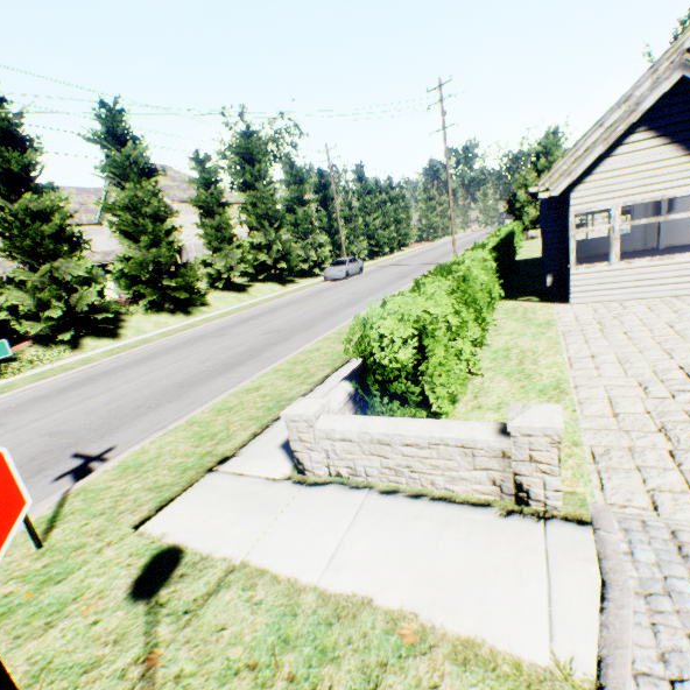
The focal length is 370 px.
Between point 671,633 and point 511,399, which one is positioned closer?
point 671,633

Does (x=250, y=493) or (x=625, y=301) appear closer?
(x=250, y=493)

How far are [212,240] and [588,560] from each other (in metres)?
26.5

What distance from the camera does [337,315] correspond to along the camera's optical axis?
51.3 ft

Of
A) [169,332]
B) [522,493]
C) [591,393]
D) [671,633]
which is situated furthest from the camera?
[169,332]

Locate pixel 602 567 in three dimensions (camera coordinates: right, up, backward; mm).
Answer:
(1948, -1683, -2747)

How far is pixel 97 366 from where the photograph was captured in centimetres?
1410

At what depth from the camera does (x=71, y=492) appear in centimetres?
524

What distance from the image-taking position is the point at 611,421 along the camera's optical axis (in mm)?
4727

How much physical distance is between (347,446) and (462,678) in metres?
2.31

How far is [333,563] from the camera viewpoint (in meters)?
3.23

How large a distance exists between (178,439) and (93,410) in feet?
13.6

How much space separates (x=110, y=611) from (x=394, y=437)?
9.66ft

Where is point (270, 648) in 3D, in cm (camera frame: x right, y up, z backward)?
(-53, -217, -262)

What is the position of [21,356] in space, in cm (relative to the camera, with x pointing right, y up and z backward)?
(-1411, -50, -1655)

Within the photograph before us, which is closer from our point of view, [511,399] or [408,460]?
[408,460]

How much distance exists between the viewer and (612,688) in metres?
2.04

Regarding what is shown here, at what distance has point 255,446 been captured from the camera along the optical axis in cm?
558

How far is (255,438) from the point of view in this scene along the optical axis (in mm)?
5832

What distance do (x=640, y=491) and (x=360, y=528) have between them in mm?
2730

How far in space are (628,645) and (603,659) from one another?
0.68 ft

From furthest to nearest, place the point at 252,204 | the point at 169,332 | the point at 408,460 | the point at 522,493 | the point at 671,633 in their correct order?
the point at 252,204 > the point at 169,332 > the point at 408,460 > the point at 522,493 > the point at 671,633

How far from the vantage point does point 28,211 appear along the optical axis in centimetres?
1672
